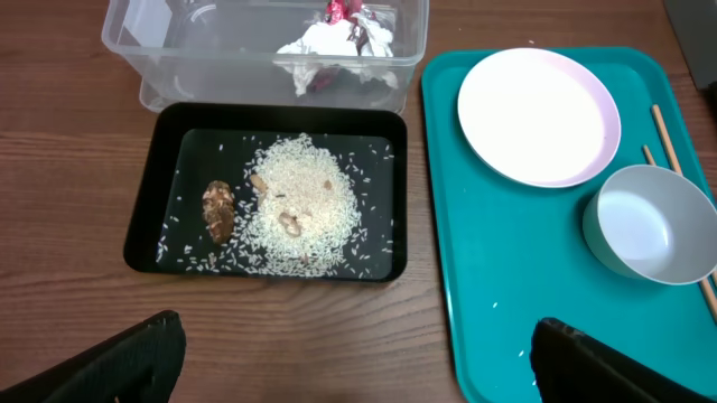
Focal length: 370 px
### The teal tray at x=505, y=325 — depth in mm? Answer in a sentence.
Seen from the camera, the teal tray at x=505, y=325 lies at a depth of 360 millimeters.

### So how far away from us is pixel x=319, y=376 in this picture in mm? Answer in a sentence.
The distance between the lens and pixel x=319, y=376 is 345 millimeters.

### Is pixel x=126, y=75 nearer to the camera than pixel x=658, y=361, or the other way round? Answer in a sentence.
Of pixel x=658, y=361 and pixel x=126, y=75, the lower depth value goes to pixel x=658, y=361.

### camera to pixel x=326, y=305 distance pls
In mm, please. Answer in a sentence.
The distance from the camera to pixel x=326, y=305 comes out to 367 millimeters.

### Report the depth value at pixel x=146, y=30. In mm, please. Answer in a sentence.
As far as I can tell, pixel x=146, y=30 is 405 millimeters from the camera.

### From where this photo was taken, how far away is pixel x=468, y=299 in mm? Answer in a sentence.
Seen from the camera, pixel x=468, y=299 lies at a depth of 367 millimeters.

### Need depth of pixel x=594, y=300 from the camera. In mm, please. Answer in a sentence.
Relative to the camera, pixel x=594, y=300 sits at a depth of 369 millimeters.

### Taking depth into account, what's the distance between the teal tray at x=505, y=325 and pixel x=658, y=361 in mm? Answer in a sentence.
The vector from the teal tray at x=505, y=325 to pixel x=658, y=361 has a length of 150 millimeters.

